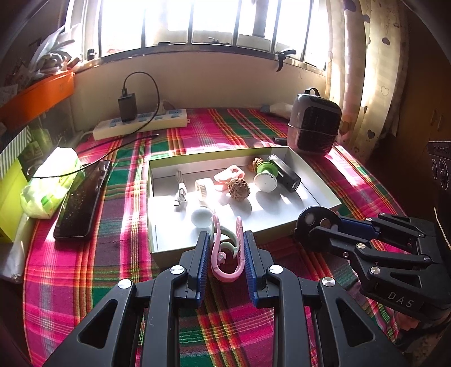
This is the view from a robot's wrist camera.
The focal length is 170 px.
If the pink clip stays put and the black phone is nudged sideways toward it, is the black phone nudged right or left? right
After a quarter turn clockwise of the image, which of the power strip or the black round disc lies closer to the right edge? the power strip
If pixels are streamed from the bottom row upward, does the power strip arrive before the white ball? no
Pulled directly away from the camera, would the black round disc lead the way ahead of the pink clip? no
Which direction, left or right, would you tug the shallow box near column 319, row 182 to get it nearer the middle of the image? left
